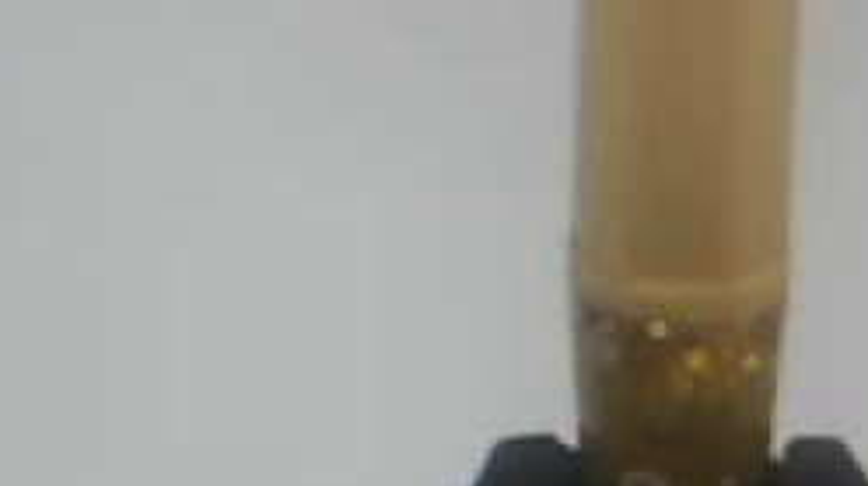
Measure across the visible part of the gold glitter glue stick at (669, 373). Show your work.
Actual span ~ 1.3 cm
Opposite edges: (575, 371), (778, 377)
Span in the image = sqrt((778 - 575)**2 + (377 - 371)**2) = 203 px
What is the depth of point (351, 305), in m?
0.533
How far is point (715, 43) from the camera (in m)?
0.098
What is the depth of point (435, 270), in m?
0.548
